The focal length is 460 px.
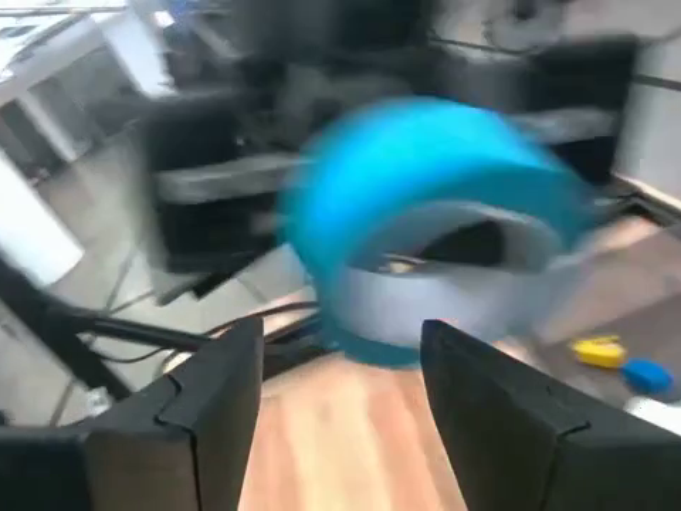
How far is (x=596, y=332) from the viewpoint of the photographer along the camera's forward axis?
48.9 cm

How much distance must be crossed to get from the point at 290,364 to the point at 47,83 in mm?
4536

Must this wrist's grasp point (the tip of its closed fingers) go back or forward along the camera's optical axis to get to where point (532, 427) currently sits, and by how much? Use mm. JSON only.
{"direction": "back", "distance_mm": 45}

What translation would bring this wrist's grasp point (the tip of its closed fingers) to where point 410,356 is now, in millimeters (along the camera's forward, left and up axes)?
(4, -16, -6)

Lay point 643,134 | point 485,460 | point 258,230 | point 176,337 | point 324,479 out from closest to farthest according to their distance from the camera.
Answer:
point 485,460, point 258,230, point 324,479, point 176,337, point 643,134

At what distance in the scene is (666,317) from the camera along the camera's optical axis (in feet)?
1.55

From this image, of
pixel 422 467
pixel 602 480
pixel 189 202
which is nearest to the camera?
pixel 602 480

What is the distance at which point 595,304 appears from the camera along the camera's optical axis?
0.49 metres

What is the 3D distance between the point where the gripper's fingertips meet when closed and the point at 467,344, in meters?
0.03

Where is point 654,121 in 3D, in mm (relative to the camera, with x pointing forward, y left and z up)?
(2300, -1477, 633)

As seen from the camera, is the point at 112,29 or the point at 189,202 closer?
the point at 189,202

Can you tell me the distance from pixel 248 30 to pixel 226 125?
3.22 inches

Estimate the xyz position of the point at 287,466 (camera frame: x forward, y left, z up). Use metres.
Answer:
(0.511, 0.060, -0.236)

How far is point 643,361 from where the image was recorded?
424mm

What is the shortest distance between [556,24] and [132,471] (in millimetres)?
4321

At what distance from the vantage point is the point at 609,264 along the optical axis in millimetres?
469

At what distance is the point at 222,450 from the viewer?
6.9cm

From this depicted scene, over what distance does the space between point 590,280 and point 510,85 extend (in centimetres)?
36.7

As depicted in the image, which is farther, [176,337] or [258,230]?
[176,337]

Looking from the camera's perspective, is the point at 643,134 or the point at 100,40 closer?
the point at 643,134

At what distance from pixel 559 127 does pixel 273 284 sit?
692mm

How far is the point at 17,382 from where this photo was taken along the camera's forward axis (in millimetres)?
2566

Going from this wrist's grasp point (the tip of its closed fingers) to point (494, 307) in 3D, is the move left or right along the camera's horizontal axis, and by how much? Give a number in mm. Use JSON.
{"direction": "right", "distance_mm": 35}

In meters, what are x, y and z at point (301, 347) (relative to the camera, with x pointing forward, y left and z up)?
(0.629, 0.054, -0.125)

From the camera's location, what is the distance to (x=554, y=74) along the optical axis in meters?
0.18

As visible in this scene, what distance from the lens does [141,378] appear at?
25.99 inches

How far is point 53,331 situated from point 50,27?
14.627ft
